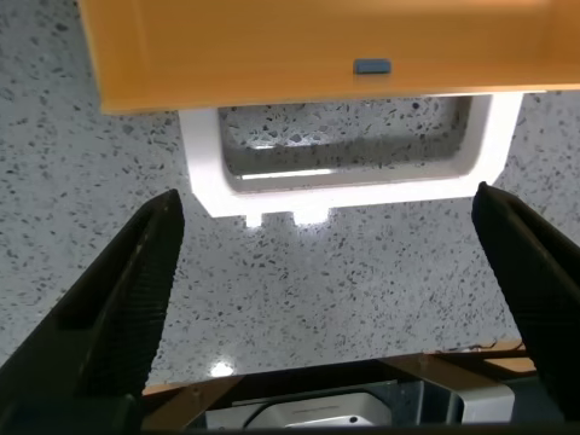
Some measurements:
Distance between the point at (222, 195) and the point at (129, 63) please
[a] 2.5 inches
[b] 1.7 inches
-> a
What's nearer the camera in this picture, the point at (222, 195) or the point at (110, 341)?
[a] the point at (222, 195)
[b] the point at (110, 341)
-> b
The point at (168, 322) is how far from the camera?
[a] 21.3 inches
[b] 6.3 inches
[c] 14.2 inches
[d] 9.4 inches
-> d
